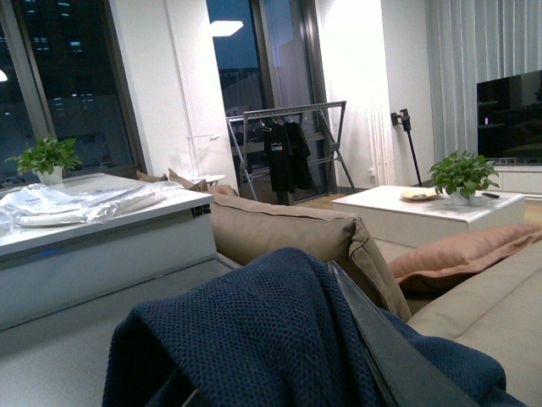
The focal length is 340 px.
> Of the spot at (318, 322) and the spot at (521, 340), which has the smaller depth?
The spot at (318, 322)
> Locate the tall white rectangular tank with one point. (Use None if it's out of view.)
None
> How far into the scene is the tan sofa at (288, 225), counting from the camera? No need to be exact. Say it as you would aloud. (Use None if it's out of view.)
Thirty inches
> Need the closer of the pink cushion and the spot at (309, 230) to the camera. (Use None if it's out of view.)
The spot at (309, 230)
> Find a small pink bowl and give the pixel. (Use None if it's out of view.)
None
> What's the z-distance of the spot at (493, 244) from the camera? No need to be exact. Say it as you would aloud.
Thirty-six inches
